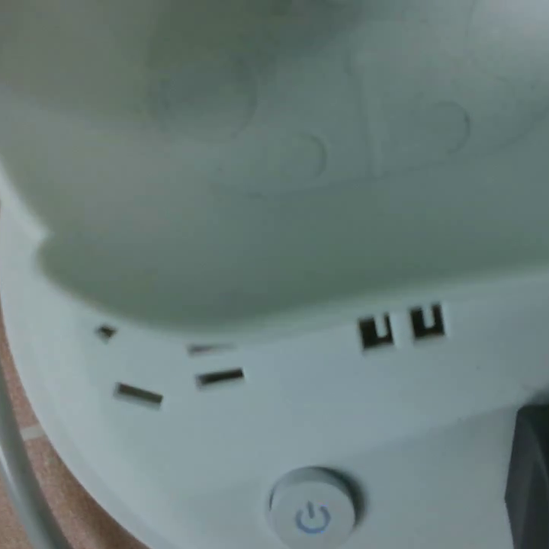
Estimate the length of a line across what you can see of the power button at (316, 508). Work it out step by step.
Physical span ≈ 1.5 cm
Edge pixels: (268, 508), (354, 508)
Span in pixels = 354 - 268 = 86 px
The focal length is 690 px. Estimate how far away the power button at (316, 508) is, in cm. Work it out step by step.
Distance from the camera = focal length × physical span / span in pixels = 690 × 1.5 / 86 = 12.0 cm
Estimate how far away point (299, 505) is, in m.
0.12
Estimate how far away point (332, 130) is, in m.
0.11
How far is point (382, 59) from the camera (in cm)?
10.9
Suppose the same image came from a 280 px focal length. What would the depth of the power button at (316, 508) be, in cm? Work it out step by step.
Distance from the camera = focal length × physical span / span in pixels = 280 × 1.5 / 86 = 4.9 cm
